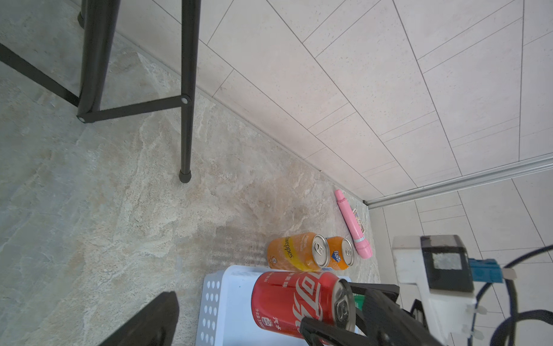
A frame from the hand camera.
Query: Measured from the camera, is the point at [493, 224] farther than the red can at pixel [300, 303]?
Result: yep
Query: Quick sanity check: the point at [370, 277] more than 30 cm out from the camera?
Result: yep
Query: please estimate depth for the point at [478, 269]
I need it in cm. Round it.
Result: 15 cm
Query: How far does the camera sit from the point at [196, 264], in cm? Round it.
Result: 30 cm
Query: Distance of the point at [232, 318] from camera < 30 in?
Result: yep
